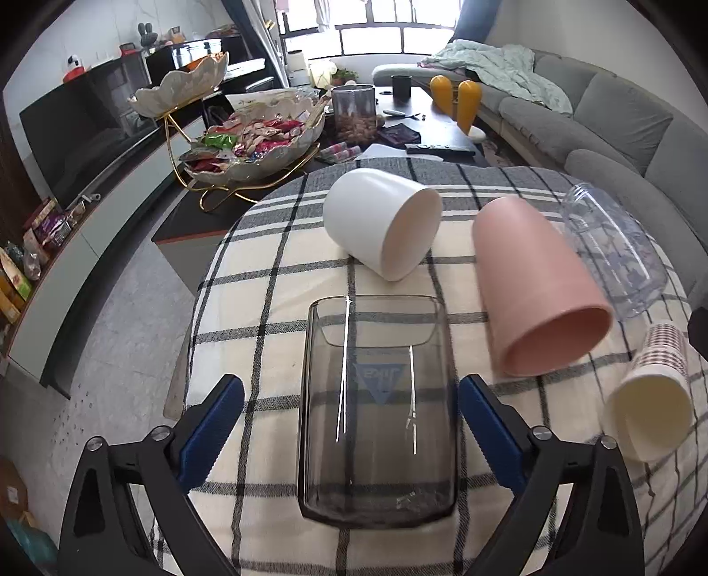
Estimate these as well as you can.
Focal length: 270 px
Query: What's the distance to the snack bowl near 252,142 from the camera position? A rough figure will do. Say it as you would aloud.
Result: Four hundred eighteen millimetres
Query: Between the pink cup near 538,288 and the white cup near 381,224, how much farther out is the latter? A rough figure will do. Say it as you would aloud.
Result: Forty-three millimetres
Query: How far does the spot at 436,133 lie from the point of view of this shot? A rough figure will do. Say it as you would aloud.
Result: Six hundred two millimetres
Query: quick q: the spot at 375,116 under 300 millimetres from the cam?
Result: Nope
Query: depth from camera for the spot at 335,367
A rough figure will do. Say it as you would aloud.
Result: One hundred sixty-one millimetres
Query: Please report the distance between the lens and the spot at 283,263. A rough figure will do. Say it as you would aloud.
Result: Two hundred seventeen millimetres
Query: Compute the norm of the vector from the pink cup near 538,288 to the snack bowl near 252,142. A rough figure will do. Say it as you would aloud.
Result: Five hundred one millimetres
